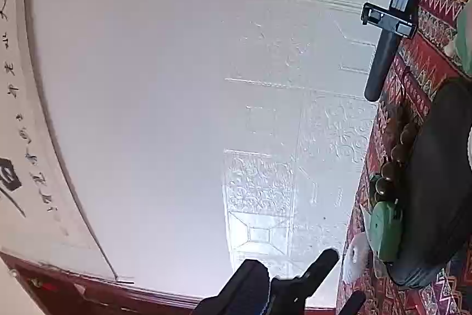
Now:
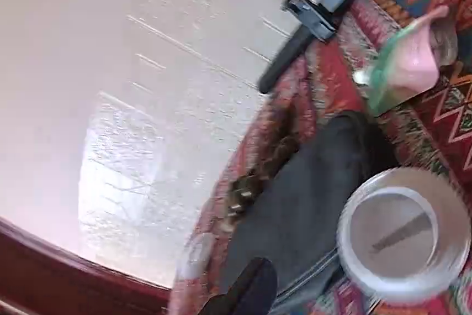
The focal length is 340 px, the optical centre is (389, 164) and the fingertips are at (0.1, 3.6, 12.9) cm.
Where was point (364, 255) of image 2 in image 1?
out of view
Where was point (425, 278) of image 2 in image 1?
out of view
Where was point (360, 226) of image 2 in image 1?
out of view
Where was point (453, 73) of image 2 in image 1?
out of view
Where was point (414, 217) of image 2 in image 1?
out of view
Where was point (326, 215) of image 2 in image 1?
[457, 163]
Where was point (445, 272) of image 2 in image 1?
out of view
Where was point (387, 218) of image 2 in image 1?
out of view
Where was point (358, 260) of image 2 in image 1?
out of view
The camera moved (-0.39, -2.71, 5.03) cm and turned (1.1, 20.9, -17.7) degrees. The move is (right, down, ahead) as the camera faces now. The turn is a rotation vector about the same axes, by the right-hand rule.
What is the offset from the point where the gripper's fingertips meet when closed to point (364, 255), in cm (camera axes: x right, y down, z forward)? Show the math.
Match in image 1: out of view, so can't triangulate
Depth by eye ≈ 14.9 cm
Right of the camera = (x − centre x) × depth ÷ focal length = (364 − 389) × 14.9 ÷ 340 = -1.1 cm
Down from the camera = (y − centre y) × depth ÷ focal length = (255 − 164) × 14.9 ÷ 340 = 4.0 cm
From the fingertips = (right, down, depth) − fingertips = (-1.1, 4.0, 14.9) − (0.1, 3.6, 12.9) = (-1.2, 0.4, 2.0) cm
Between the fingers? no
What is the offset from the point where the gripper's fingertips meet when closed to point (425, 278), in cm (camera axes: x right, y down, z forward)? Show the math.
Match in image 1: out of view, so can't triangulate
Depth by eye ≈ 13.8 cm
Right of the camera ≈ 1.5 cm
Down from the camera ≈ 4.8 cm
From the fingertips = (right, down, depth) − fingertips = (1.5, 4.8, 13.8) − (0.1, 3.6, 12.9) = (1.4, 1.2, 0.9) cm
Between the fingers? maybe
